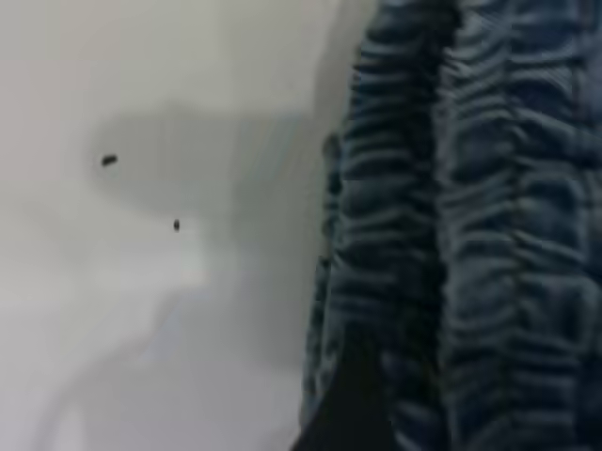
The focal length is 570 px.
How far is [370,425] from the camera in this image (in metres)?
0.086

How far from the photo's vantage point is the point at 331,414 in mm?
89

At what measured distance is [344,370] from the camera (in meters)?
0.102
